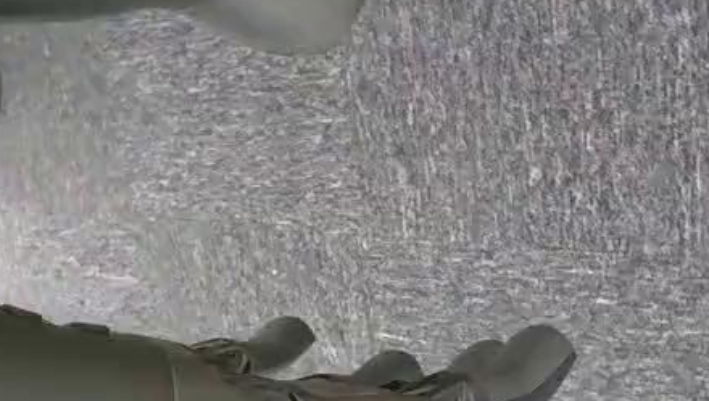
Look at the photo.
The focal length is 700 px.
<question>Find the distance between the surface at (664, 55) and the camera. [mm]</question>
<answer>The depth is 532mm.</answer>
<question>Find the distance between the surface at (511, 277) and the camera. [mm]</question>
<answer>The depth is 658mm.</answer>
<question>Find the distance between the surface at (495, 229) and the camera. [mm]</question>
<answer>The depth is 660mm.</answer>
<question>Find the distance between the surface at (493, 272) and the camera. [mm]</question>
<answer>The depth is 671mm.</answer>
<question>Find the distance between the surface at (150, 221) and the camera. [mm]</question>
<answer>The depth is 1032mm.</answer>
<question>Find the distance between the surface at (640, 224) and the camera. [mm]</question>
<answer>The depth is 568mm.</answer>
